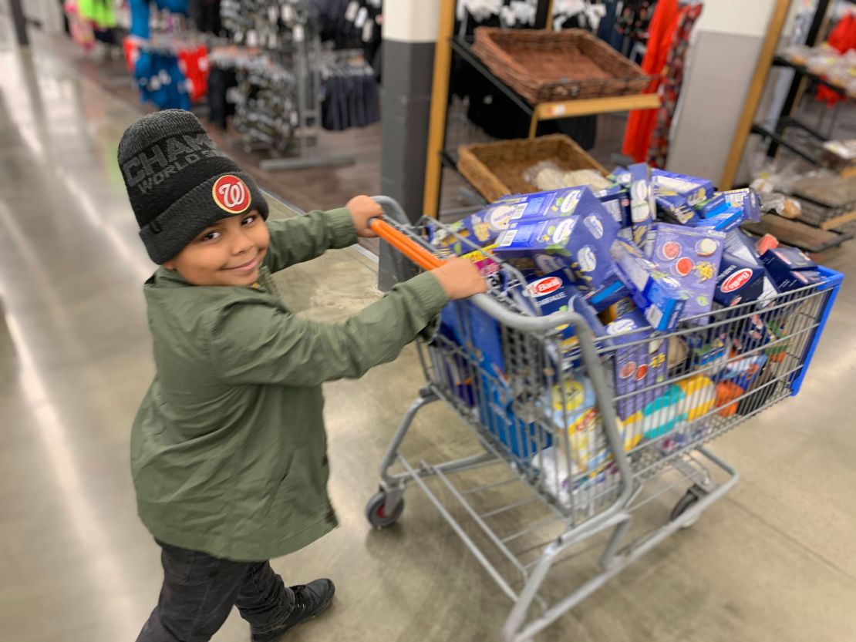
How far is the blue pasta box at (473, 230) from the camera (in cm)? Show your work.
Opposite edges: (431, 244), (517, 204)
Physical size ≈ 22.5 cm
Size in pixels = √((517 − 431)² + (244 − 204)²) = 95 px
Focal length ≈ 640 px
Distance = focal length × physical size ÷ size in pixels = 640 × 22.5 ÷ 95 = 151.6 cm
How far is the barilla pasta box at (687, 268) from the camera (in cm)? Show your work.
Opposite edges: (684, 226), (684, 318)
Physical size ≈ 21.5 cm
Size in pixels = 318 − 226 = 92 px
Distance = focal length × physical size ÷ size in pixels = 640 × 21.5 ÷ 92 = 149.6 cm
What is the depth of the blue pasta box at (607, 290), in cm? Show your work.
Opposite edges: (593, 307), (623, 281)
Physical size ≈ 8.6 cm
Size in pixels = √((623 − 593)² + (307 − 281)²) = 40 px
Distance = focal length × physical size ÷ size in pixels = 640 × 8.6 ÷ 40 = 137.6 cm
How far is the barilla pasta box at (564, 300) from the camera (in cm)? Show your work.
Opposite edges: (549, 275), (598, 337)
Physical size ≈ 16.8 cm
Size in pixels = √((598 − 549)² + (337 − 275)²) = 79 px
Distance = focal length × physical size ÷ size in pixels = 640 × 16.8 ÷ 79 = 136.1 cm
